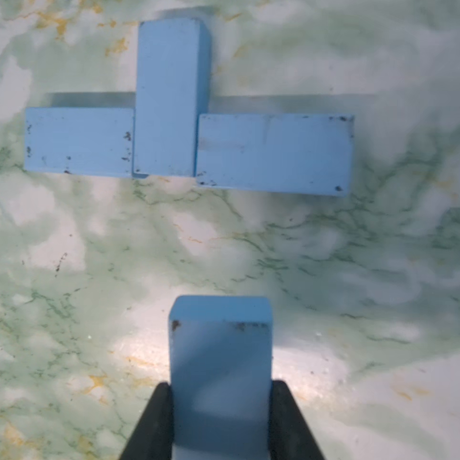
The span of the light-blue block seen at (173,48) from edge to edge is 31 mm.
